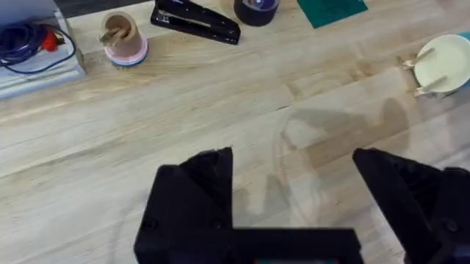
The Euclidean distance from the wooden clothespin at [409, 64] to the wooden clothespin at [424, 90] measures 7cm.
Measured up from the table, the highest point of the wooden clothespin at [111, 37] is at 7cm.
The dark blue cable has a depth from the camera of 45cm.
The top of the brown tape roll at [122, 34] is 8cm above the table.
